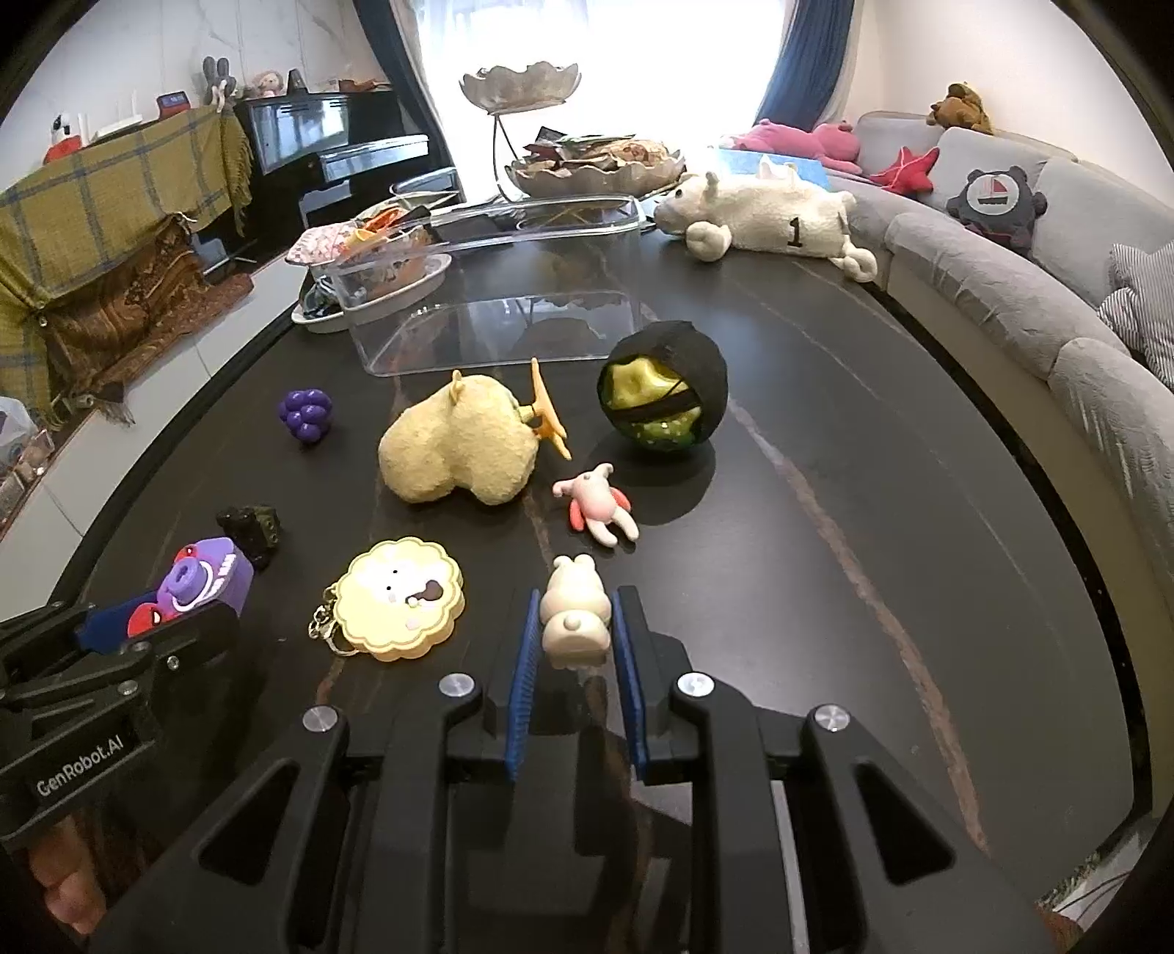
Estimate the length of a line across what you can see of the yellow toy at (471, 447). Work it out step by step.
Actual span ≈ 5.9 cm
Edge pixels: (446, 385), (494, 504)
Apparent span = √((494 - 446)² + (504 - 385)²) = 128 px
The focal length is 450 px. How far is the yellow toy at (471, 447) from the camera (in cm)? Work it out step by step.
Depth = focal length · actual span / apparent span = 450 · 5.9 / 128 = 20.7 cm
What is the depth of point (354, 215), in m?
1.76
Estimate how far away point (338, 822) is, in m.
0.05
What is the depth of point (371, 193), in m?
1.72
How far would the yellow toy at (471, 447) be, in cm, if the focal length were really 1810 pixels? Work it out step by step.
Depth = focal length · actual span / apparent span = 1810 · 5.9 / 128 = 83.4 cm
